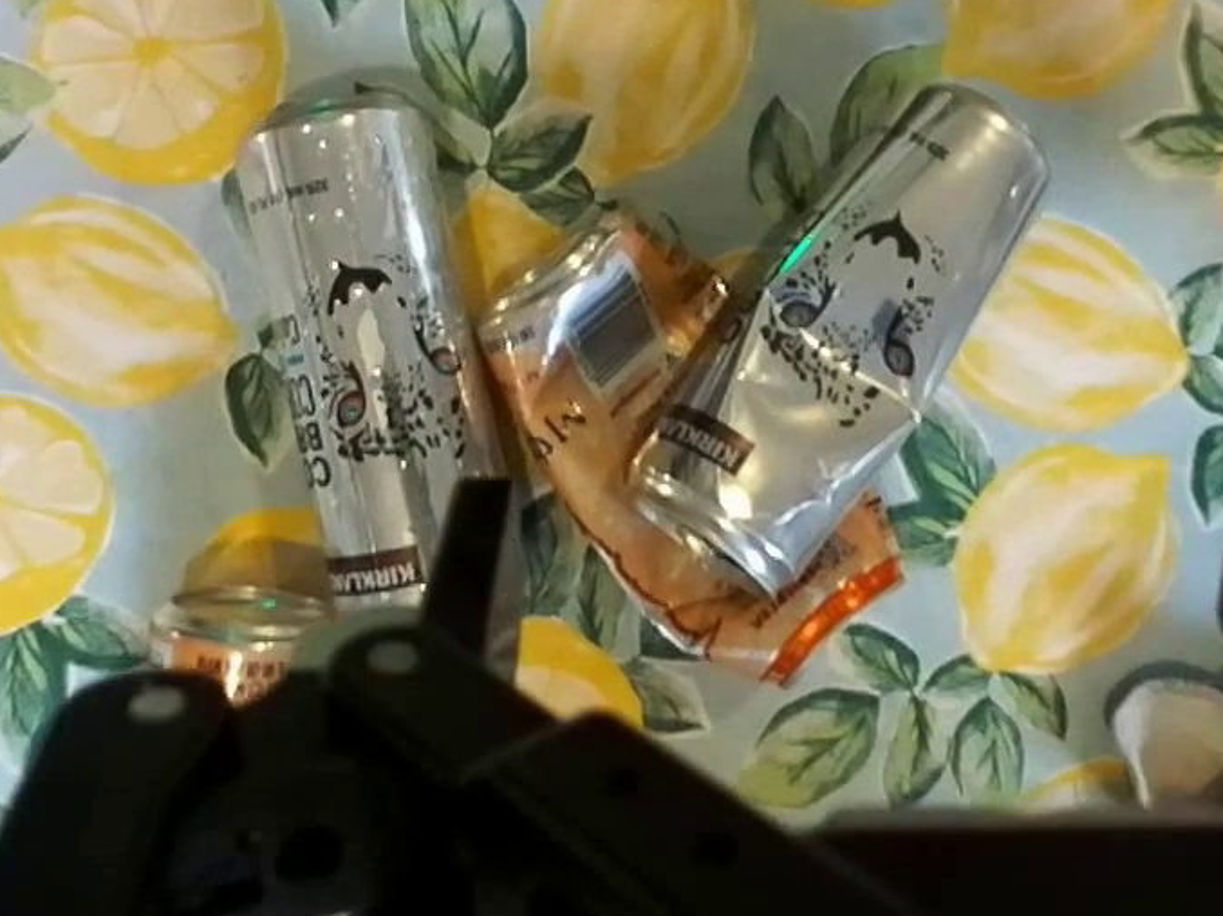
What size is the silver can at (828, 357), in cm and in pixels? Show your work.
Physical size ~ 15.0 cm
Edge pixels: (692, 542), (1008, 116)
Size in the image = sqrt((1008 - 692)**2 + (542 - 116)**2) = 530 px
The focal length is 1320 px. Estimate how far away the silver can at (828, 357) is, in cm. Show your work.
Depth = focal length * physical size / size in the image = 1320 * 15.0 / 530 = 37.4 cm
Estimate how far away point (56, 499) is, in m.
0.417
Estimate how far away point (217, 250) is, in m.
0.420
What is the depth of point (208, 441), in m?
0.420
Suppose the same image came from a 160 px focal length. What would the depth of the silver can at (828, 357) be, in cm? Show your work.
Depth = focal length * physical size / size in the image = 160 * 15.0 / 530 = 4.5 cm
